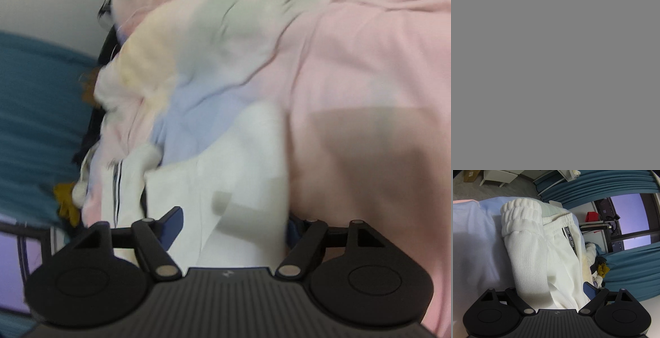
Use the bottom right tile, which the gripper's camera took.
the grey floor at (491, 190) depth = 0.73 metres
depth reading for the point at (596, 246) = 1.60 metres
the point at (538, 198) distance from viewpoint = 1.63 metres
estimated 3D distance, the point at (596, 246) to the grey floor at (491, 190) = 1.80 metres
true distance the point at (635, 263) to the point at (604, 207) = 1.30 metres
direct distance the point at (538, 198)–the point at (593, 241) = 1.38 metres
